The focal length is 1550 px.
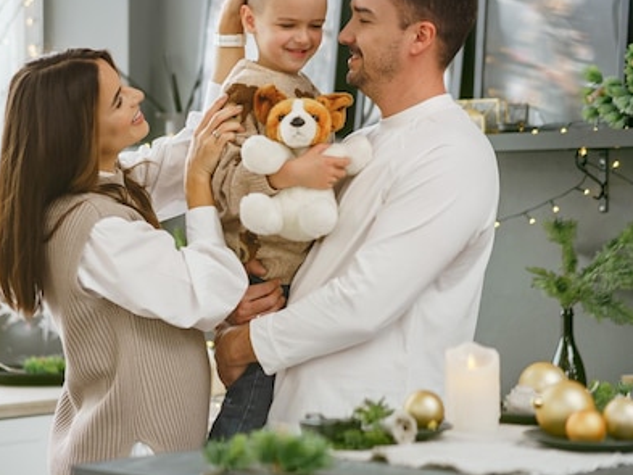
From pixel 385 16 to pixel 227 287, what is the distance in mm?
583

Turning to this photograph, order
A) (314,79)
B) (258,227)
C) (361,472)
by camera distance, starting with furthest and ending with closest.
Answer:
(314,79)
(258,227)
(361,472)

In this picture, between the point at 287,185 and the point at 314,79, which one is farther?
the point at 314,79

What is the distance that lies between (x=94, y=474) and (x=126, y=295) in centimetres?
59

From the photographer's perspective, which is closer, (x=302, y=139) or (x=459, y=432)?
(x=459, y=432)

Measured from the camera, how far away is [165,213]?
3.23 metres

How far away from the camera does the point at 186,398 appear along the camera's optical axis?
9.02ft

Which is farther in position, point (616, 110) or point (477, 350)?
point (616, 110)

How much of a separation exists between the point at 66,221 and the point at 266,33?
0.62 metres

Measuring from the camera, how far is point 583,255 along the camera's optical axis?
173 inches

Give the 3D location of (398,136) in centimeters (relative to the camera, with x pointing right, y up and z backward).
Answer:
(15, 18, -279)

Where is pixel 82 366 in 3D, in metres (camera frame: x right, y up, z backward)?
(-0.41, -0.23, -2.72)

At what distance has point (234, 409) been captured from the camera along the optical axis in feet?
9.53

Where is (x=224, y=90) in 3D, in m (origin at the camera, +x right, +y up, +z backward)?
(-0.18, 0.28, -3.00)

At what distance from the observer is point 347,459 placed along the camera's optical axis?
6.78 ft

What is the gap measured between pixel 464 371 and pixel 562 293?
192 cm

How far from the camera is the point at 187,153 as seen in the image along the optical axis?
310cm

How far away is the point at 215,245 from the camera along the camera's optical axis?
2684 mm

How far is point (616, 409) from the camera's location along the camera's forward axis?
2137mm

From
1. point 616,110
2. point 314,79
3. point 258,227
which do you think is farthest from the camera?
point 314,79

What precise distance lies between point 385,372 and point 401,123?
46 centimetres

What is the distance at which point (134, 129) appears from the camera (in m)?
2.78

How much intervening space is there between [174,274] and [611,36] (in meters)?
2.08
